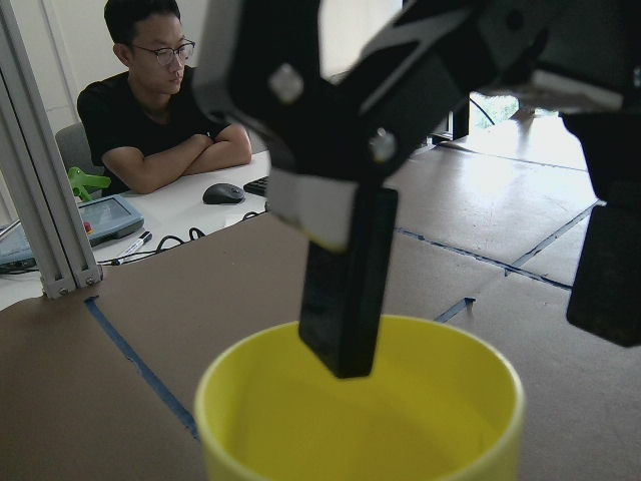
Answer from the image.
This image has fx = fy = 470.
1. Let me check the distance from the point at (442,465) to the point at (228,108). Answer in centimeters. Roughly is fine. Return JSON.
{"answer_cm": 10}
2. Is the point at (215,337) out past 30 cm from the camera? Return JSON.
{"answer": true}
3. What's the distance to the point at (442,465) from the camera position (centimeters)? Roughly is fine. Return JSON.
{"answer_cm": 11}
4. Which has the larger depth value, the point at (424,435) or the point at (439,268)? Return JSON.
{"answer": "point at (439,268)"}
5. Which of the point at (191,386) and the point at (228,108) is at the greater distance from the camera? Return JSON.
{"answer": "point at (191,386)"}
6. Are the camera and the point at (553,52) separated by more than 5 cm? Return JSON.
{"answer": true}
